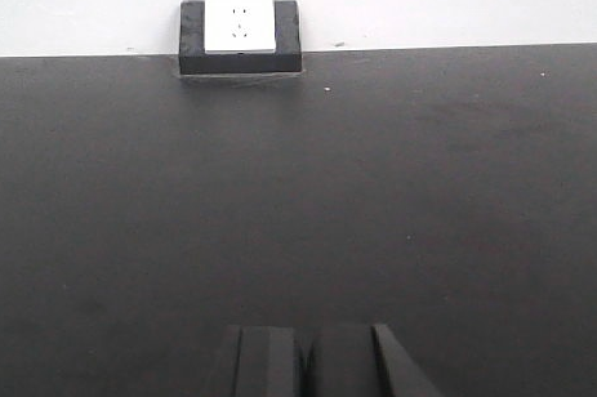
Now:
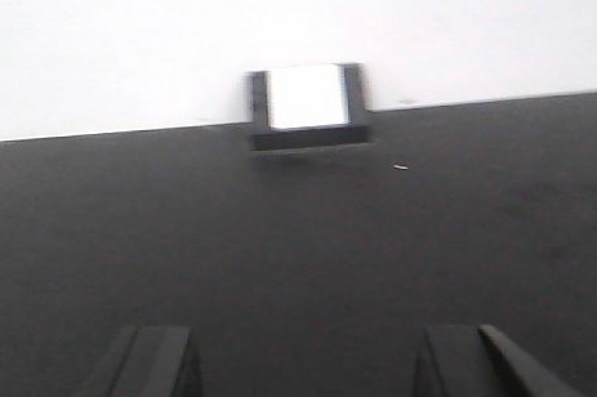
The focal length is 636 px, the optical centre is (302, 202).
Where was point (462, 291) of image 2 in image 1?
[379, 172]
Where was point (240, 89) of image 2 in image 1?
[174, 20]
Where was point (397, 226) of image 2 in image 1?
[322, 128]
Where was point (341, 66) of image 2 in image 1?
[276, 1]
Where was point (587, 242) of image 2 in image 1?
[497, 142]
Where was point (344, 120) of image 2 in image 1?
[276, 49]
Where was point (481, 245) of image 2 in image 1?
[400, 142]
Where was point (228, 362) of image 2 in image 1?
[145, 218]
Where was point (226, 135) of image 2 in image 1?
[158, 63]
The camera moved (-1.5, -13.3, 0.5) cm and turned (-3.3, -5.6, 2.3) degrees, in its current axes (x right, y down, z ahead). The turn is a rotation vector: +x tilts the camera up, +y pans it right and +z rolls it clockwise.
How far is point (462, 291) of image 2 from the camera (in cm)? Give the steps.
In image 1: (379, 172)
Lens distortion: small
Corrected for the turn = (379, 172) rotated by (3.3, 5.6, -2.3) degrees = (441, 130)
Shift in y = 130 - 291 = -161 px
Pixels from centre = 130 - 202 = -72 px
Depth = (focal length * move down - pixels from centre * move ahead) / shift = (636 * (-13.3) - (-72) * 0.5) / (-161) = (-8458.8 - (-36)) / (-161) = -8422.8 / (-161) = 52.3 cm
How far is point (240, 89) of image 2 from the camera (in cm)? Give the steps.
In image 1: (174, 20)
Lens distortion: small
Corrected for the turn = (174, 20) rotated by (3.3, 5.6, -2.3) degrees = (228, -13)
Shift in y = -13 - 89 = -102 px
Pixels from centre = -13 - 202 = -215 px
Depth = (focal length * move down - pixels from centre * move ahead) / shift = (636 * (-13.3) - (-215) * 0.5) / (-102) = (-8458.8 - (-107.5)) / (-102) = -8351.3 / (-102) = 81.9 cm
